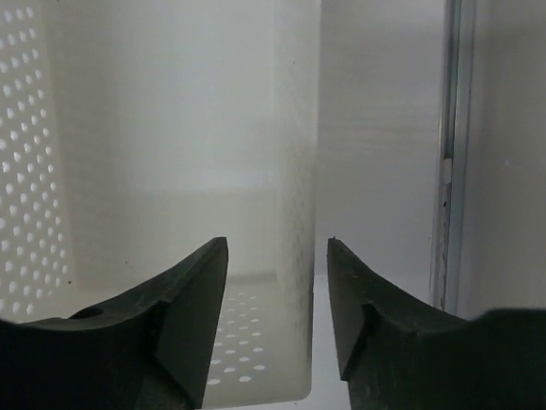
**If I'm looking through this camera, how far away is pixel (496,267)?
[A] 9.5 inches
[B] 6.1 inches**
A

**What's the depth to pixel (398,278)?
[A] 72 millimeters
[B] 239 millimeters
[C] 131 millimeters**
B

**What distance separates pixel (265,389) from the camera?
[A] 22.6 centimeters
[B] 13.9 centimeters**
B

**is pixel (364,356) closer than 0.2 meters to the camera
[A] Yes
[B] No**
A

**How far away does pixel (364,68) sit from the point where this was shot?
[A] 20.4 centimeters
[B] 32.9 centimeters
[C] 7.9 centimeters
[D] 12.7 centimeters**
A

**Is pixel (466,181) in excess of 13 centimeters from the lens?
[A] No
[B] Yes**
B

